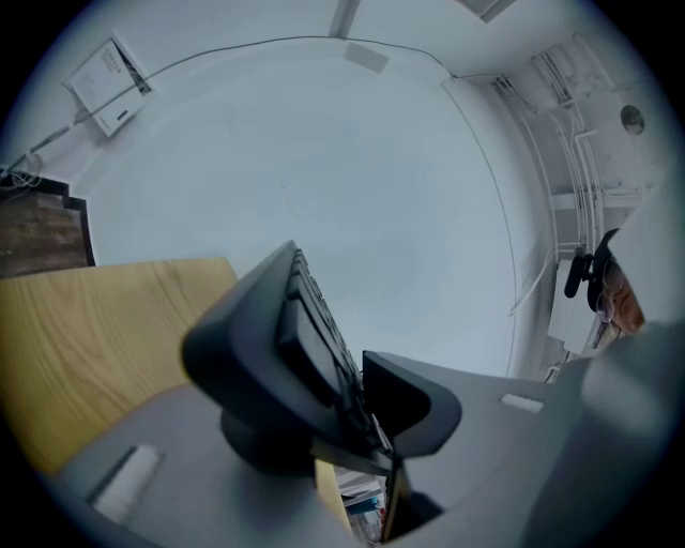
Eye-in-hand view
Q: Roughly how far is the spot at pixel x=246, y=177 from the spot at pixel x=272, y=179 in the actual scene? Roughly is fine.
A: 0.07 meters
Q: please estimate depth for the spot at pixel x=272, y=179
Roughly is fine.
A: 0.31 meters
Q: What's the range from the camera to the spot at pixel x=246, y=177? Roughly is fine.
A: 0.31 meters
